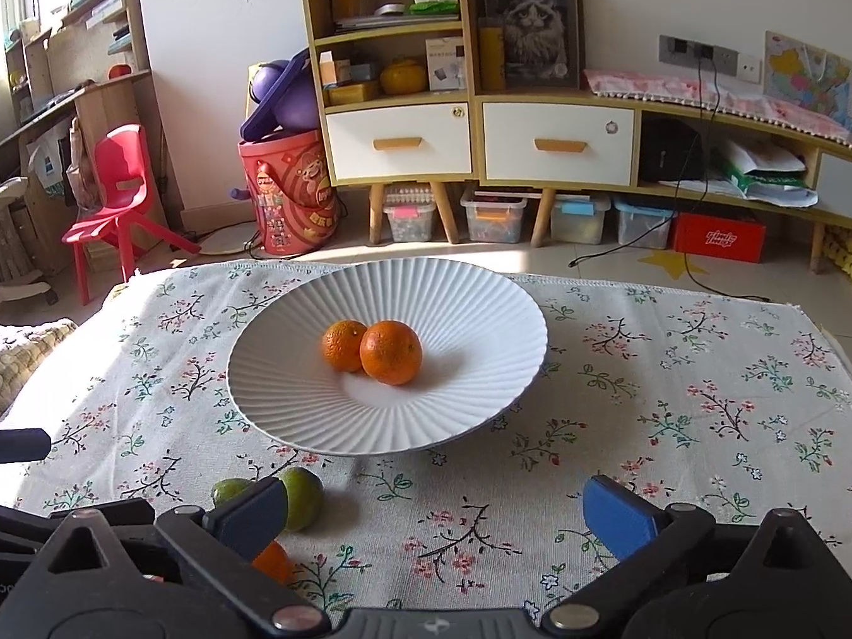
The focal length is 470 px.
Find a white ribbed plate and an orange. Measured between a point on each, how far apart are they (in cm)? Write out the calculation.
White ribbed plate: at (288, 347), depth: about 32.4 cm
Orange: at (275, 561), depth: about 20.0 cm
Gap across the image: about 11.1 cm
Depth gap = 32.4 - 20.0 = 12.4 cm
Distance = sqrt(gap across the image^2 + depth gap^2) = sqrt(11.1^2 + 12.4^2) = 16.6 cm
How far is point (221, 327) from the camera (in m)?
0.398
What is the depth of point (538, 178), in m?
1.051
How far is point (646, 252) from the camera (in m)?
1.137
